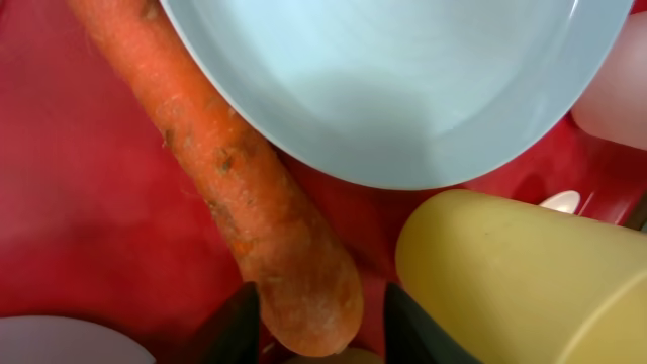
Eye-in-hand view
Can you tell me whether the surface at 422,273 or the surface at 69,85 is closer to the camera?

The surface at 69,85 is closer to the camera.

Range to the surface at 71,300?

The depth is 11.7 centimetres.

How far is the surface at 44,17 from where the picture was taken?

The camera is 9.5 centimetres from the surface at 44,17.

